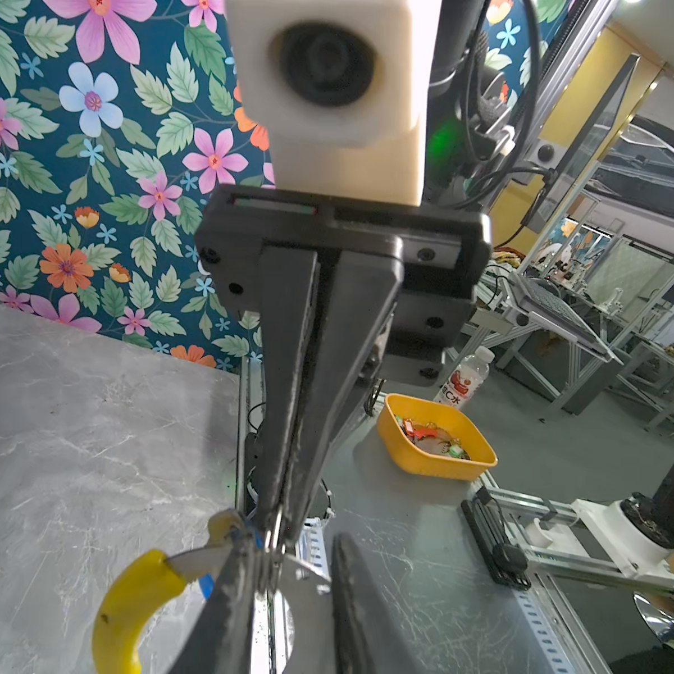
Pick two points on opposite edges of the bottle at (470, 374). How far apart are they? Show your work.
Actual span ≈ 15.7 cm
Opposite edges: (446, 404), (490, 350)
Span in pixels = sqrt((490 - 446)^2 + (404 - 350)^2) = 70 px
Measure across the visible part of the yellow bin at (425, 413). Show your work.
Actual span ≈ 25.8 cm
Opposite edges: (377, 428), (494, 452)
Span in pixels = sqrt((494 - 377)^2 + (452 - 428)^2) = 119 px
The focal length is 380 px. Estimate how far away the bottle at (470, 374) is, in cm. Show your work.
Distance = focal length * actual span / span in pixels = 380 * 15.7 / 70 = 85.2 cm
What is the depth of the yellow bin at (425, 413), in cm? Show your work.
Distance = focal length * actual span / span in pixels = 380 * 25.8 / 119 = 82.4 cm
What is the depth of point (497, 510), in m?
0.73
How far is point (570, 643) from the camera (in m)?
0.57
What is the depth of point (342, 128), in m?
0.09
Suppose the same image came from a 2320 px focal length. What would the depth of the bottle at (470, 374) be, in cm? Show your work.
Distance = focal length * actual span / span in pixels = 2320 * 15.7 / 70 = 520.3 cm
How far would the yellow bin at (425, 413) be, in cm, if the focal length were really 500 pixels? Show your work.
Distance = focal length * actual span / span in pixels = 500 * 25.8 / 119 = 108.4 cm
